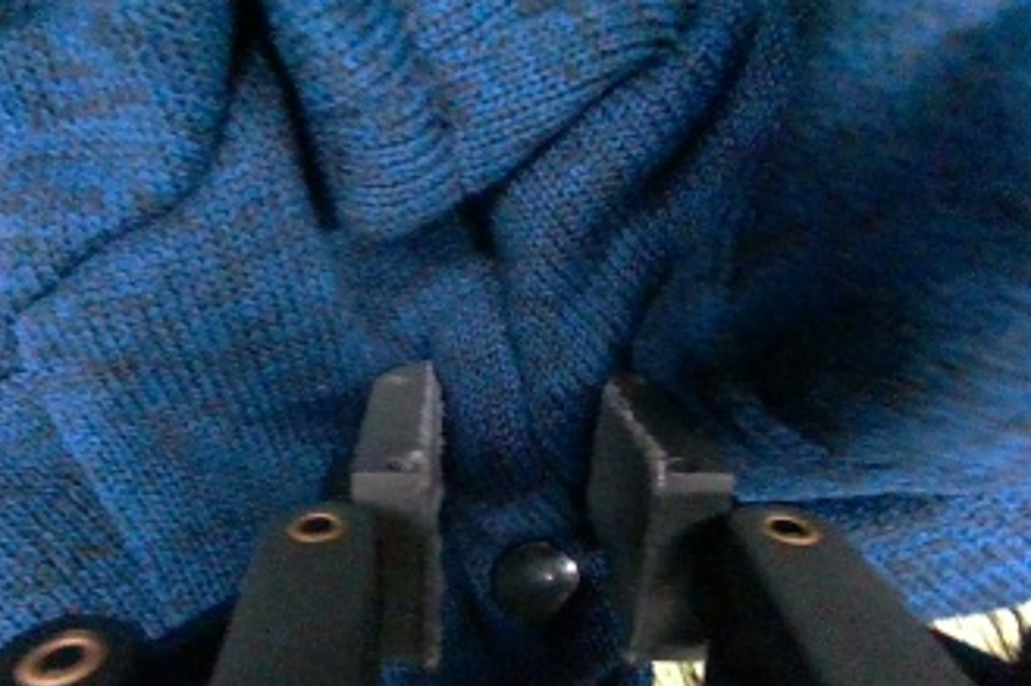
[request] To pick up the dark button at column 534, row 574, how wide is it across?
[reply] ~1.3 centimeters.
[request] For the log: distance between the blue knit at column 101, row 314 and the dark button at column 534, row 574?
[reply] ~7.2 centimeters.
